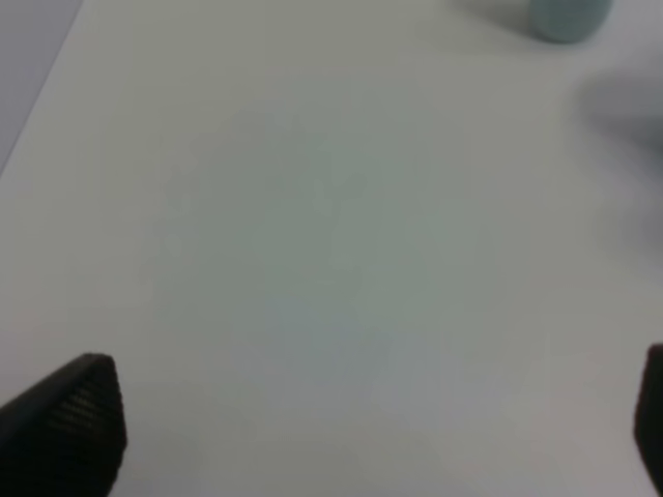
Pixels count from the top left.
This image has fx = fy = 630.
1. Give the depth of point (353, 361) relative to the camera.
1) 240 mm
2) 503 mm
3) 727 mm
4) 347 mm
4)
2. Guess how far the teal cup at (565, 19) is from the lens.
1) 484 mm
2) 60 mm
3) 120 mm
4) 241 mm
1)
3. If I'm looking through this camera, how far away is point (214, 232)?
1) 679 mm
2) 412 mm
2)
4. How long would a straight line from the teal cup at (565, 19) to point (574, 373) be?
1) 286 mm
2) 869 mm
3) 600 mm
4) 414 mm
1)
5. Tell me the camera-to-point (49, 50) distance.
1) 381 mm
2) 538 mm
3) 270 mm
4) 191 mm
2)
